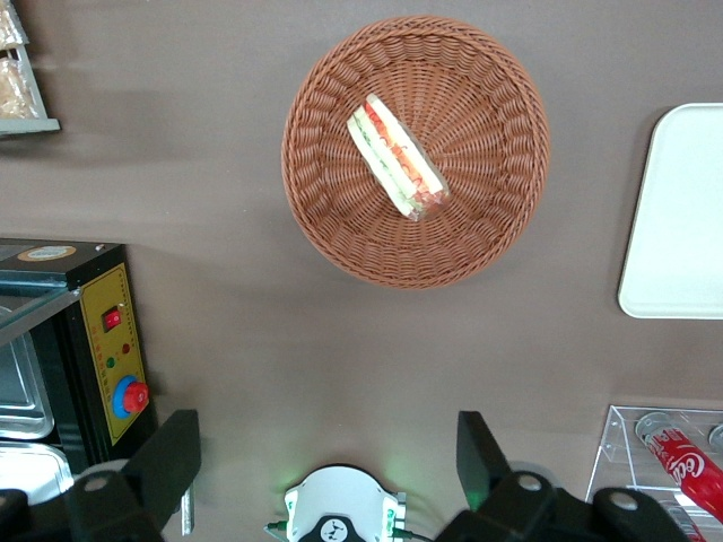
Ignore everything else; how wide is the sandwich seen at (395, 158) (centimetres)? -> 5.2 cm
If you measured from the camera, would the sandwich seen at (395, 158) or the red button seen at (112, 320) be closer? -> The sandwich
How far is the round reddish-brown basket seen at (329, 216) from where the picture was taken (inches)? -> 21.4 in
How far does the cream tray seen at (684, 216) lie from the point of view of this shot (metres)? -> 0.537 m
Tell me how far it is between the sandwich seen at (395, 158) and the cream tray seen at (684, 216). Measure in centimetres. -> 37.8 cm
